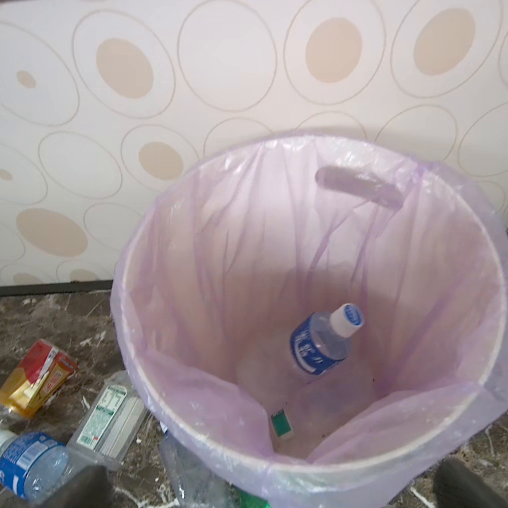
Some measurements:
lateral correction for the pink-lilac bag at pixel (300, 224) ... right
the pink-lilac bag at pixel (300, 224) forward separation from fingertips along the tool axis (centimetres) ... 31.1
